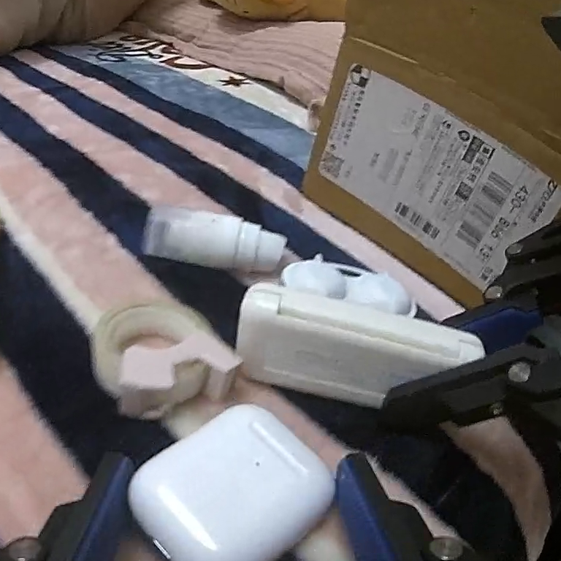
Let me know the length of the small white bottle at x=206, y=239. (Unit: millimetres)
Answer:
My estimate is 60 millimetres.
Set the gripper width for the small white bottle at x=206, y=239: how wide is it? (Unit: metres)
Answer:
That'd be about 0.023 metres.
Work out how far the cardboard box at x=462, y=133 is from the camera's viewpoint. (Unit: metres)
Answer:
Around 0.176 metres.
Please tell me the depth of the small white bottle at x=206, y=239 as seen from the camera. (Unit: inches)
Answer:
The depth is 7.3 inches.
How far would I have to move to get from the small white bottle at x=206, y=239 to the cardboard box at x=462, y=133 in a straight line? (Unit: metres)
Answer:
Best guess: 0.133 metres.
